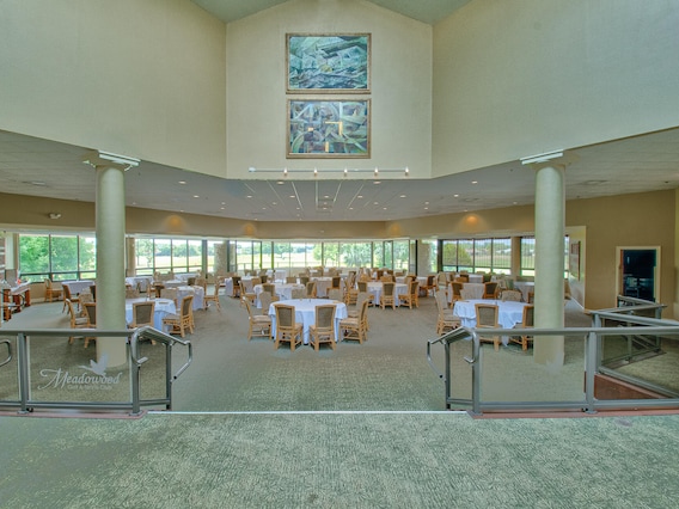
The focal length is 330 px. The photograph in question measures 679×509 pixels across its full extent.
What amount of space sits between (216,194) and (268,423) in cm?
805

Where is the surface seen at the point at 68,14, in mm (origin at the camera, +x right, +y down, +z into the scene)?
(-4018, -3550, 4761)

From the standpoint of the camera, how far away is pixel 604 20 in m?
4.86

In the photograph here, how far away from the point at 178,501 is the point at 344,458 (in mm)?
1169

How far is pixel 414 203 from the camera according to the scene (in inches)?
469

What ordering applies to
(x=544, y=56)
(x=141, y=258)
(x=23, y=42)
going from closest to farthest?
1. (x=23, y=42)
2. (x=544, y=56)
3. (x=141, y=258)

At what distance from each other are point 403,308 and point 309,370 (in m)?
6.73

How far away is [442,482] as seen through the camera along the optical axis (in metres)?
2.28

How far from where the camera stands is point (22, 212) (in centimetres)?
969

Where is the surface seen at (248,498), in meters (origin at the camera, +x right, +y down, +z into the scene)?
(-0.60, 1.59, 2.11)

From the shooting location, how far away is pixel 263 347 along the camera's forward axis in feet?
23.0

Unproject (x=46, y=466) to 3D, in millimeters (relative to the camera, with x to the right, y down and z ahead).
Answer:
(-2200, 1588, 2402)

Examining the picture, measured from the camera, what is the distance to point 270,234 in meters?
18.7

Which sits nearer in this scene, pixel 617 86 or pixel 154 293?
pixel 617 86

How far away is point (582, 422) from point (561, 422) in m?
0.19

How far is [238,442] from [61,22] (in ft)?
20.5

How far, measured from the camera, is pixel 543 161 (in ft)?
18.7

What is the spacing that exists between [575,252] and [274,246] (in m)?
16.1

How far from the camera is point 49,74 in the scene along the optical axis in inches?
181

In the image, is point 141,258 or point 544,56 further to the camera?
point 141,258

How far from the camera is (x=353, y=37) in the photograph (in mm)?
7285

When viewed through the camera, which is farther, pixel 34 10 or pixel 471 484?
pixel 34 10

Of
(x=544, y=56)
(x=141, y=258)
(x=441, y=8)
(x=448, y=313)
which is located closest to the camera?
(x=544, y=56)
